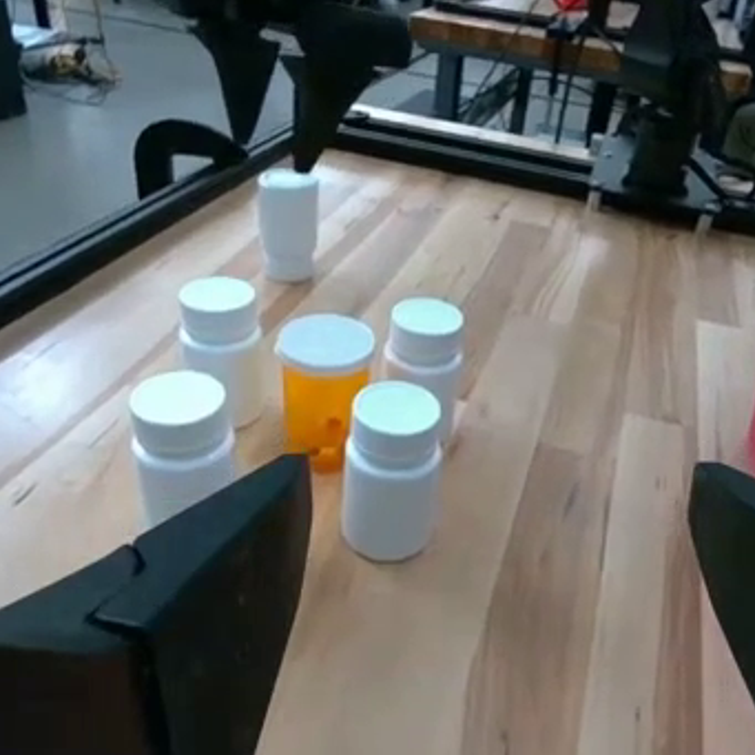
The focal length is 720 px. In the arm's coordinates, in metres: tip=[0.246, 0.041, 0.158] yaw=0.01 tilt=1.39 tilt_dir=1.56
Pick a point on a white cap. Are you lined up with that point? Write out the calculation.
White cap: pixel (180, 399)
Where the gripper would land, going straight down: below the picture
Gap right in the picture ≈ -0.104 m
Gap up in the picture ≈ 0.148 m
Picture right, in the arm's axes = (cos(yaw), sin(yaw)) = (cos(0.01), sin(0.01)) = (1.000, 0.010)
Picture up, in the arm's axes = (-sin(yaw), cos(yaw)) = (-0.010, 1.000)
Move = gap right × picture right + gap up × picture up = -0.104 × (1.000, 0.010) + 0.148 × (-0.010, 1.000) = (-0.105, 0.147) m
Target = tip + move = (0.246, 0.041) + (-0.105, 0.147) = (0.141, 0.188) m
Distance to move = √((-0.105)² + 0.147²) = 0.181 m
Lined up (within 0.02 m)? 0.181 ≥ 0.02, so no
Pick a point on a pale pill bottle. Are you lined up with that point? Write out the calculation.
Pale pill bottle: pixel (390, 452)
Where the gripper would land, going straight down: below the picture
Gap right in the picture ≈ -0.022 m
Gap up in the picture ≈ 0.140 m
Picture right, in the arm's axes = (cos(yaw), sin(yaw)) = (cos(0.01), sin(0.01)) = (1.000, 0.010)
Picture up, in the arm's axes = (-sin(yaw), cos(yaw)) = (-0.010, 1.000)
Move = gap right × picture right + gap up × picture up = -0.022 × (1.000, 0.010) + 0.140 × (-0.010, 1.000) = (-0.023, 0.140) m
Target = tip + move = (0.246, 0.041) + (-0.023, 0.140) = (0.223, 0.181) m
Distance to move = √((-0.023)² + 0.140²) = 0.142 m
Lined up (within 0.02 m)? 0.142 ≥ 0.02, so no
